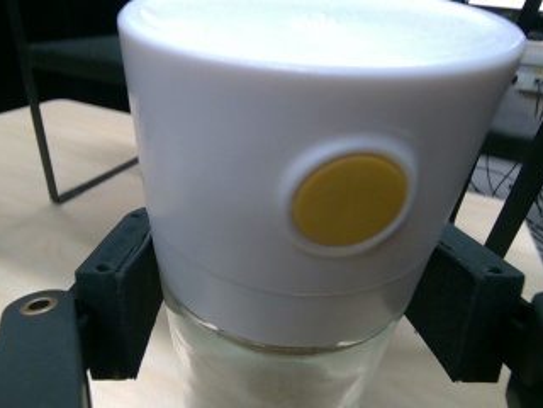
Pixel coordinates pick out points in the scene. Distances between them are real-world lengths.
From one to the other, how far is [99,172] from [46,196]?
69 millimetres

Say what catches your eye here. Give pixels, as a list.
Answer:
- jar (313, 170)

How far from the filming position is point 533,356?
6.6 centimetres

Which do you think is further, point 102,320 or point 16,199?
point 16,199

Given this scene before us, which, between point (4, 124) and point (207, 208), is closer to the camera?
point (207, 208)

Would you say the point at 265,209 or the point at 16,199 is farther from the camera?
the point at 16,199

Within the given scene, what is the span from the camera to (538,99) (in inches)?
51.94

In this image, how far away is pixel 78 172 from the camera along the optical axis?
1.273 feet

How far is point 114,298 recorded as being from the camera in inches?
2.62

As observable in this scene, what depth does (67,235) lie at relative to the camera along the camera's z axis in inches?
11.57

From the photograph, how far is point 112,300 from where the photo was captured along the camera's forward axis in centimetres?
6.7

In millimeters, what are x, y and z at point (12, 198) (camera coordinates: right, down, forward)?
(-241, -5, 325)

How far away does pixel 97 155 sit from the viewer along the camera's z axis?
1.410ft

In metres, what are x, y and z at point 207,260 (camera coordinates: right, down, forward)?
(-0.011, 0.009, 0.061)

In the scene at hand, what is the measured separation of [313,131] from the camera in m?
0.045

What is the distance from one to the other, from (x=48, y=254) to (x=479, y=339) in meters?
0.291

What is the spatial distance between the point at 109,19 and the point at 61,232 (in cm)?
120.6
